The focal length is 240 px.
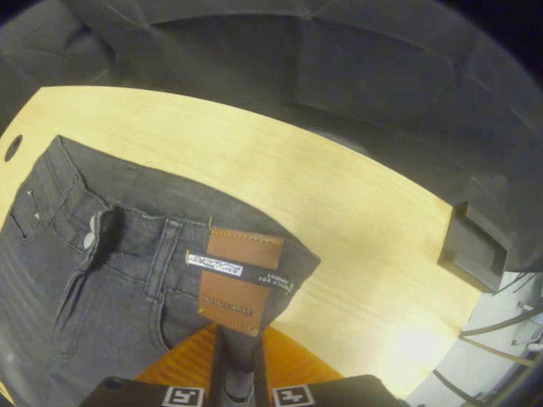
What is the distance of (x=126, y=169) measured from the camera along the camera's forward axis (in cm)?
15.1

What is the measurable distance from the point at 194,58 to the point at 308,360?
2.305 feet

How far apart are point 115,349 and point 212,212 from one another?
5.24 inches

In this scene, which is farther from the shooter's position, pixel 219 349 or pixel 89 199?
pixel 89 199

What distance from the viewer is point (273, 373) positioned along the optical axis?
0.071 meters

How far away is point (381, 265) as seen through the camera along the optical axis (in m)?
0.137

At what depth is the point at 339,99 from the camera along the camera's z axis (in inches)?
23.93

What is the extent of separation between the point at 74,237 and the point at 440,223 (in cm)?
28.4

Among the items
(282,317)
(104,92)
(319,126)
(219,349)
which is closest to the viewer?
(219,349)

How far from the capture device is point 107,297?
0.120m

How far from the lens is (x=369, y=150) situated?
32.51 inches

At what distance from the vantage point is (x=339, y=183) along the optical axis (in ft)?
0.509

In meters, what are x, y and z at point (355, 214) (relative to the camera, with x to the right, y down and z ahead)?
(0.056, 0.007, 0.148)

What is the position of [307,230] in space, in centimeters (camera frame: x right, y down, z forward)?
(2.3, 1.8, 14.4)

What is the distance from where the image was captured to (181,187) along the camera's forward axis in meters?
0.146

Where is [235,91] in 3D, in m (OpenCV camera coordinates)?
(-0.098, -0.406, 0.661)

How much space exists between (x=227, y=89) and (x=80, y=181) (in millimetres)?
636

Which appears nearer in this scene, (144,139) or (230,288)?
(230,288)

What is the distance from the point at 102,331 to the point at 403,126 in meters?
0.832

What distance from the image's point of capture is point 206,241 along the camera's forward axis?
5.12 inches

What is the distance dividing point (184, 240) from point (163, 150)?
8.3 cm

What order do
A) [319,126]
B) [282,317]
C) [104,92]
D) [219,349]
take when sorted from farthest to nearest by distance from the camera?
[319,126], [104,92], [282,317], [219,349]
